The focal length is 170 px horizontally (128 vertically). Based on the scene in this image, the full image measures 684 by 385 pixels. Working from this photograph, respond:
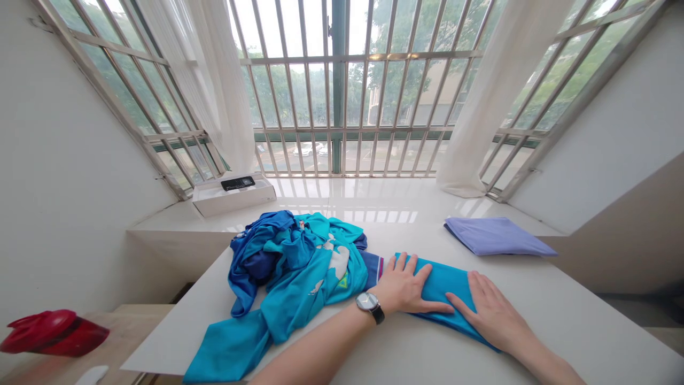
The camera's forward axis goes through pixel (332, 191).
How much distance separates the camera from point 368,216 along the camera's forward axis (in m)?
1.520

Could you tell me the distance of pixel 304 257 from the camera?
0.416m

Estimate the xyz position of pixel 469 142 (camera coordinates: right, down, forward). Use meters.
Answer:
(0.729, -0.346, 0.878)

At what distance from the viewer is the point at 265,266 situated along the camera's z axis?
1.236 feet

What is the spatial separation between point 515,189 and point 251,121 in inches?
57.52

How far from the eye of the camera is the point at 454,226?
536mm

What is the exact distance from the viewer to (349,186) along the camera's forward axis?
130.4 centimetres

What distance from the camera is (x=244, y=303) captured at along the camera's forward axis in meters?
0.332

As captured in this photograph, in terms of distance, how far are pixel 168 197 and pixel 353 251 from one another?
107.1 centimetres

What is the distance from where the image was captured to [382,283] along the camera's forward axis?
0.359 meters

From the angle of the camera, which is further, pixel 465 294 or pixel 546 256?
pixel 546 256

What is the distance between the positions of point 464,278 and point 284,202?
4.518ft

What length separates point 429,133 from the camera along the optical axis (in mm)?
1023

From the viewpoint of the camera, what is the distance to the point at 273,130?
1.049 m

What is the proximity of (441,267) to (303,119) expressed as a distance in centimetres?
113.7

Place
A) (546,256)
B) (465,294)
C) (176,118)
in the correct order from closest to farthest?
(465,294) → (546,256) → (176,118)

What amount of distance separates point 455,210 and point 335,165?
1.010m

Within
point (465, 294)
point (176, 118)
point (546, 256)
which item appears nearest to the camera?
point (465, 294)

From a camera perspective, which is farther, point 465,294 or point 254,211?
point 254,211

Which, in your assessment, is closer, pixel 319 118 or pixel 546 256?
pixel 546 256

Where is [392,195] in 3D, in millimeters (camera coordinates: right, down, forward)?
(487, 38, 1345)

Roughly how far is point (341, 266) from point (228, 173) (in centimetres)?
120.3

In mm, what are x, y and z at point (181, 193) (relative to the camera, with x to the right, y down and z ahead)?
(-890, 11, 970)
